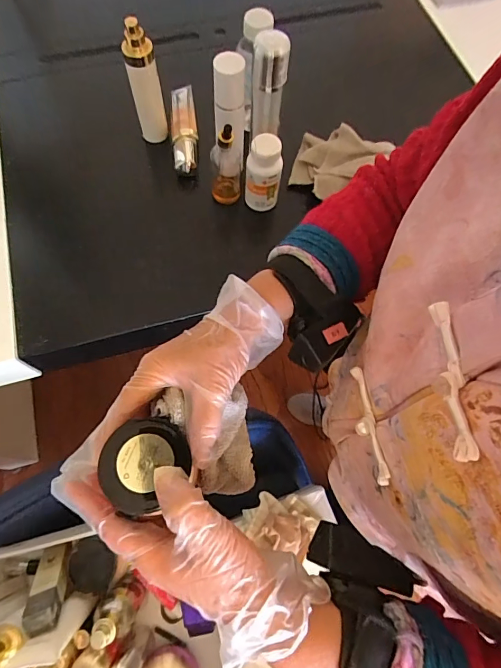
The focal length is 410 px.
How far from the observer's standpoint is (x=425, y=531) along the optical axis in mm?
245

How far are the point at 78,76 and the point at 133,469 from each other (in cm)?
76.9

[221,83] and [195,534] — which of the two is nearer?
[195,534]

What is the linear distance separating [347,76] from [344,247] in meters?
0.927

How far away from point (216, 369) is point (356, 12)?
0.961 meters

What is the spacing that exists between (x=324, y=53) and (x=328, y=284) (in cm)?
86.4

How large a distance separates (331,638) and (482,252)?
0.777 feet

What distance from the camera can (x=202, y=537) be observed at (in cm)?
23.6

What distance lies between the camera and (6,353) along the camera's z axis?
0.539m

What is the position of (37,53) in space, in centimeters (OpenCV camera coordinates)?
(-39.3, -51.8, 72.4)

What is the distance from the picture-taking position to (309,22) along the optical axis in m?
0.828

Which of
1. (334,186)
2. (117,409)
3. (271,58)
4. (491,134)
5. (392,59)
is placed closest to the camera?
(491,134)

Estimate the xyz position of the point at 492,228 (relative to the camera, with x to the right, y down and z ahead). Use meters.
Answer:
(0.126, -0.055, 0.211)

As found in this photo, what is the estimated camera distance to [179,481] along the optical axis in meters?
0.247

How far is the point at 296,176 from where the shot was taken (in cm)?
66.3

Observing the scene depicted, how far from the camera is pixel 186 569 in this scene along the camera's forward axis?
0.773 feet

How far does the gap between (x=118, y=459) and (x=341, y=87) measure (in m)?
1.128

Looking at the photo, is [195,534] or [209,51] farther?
[209,51]

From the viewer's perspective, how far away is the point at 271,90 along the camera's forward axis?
528mm

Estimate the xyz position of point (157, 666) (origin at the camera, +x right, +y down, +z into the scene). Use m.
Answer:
(-0.119, 0.421, 0.531)

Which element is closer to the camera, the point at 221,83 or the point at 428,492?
the point at 428,492

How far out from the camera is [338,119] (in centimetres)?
114.6

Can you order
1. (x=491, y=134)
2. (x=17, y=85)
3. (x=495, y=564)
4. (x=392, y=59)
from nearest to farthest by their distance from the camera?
(x=495, y=564)
(x=491, y=134)
(x=17, y=85)
(x=392, y=59)
